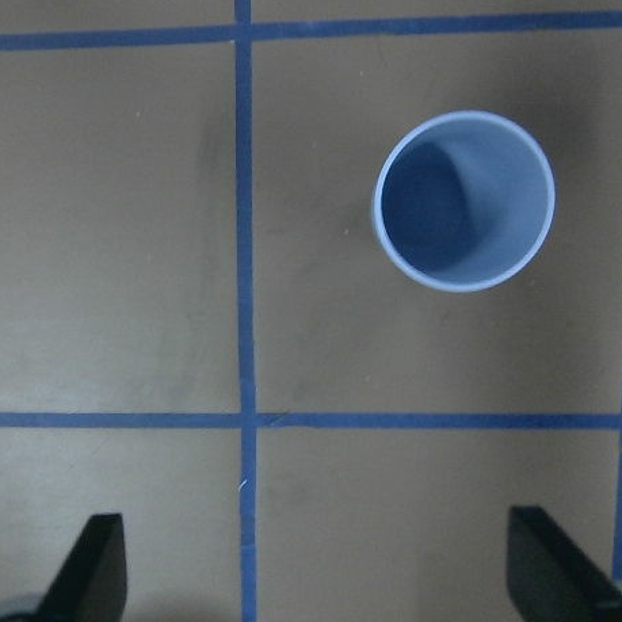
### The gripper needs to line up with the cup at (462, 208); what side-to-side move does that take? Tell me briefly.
Roughly 11 cm to the right.

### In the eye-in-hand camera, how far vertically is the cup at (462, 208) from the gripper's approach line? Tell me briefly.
A correction of 9 cm up.

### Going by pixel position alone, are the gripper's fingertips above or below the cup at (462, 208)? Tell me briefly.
In the image, the gripper's fingertips are below the cup at (462, 208).

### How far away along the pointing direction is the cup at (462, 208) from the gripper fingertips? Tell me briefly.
23 cm.

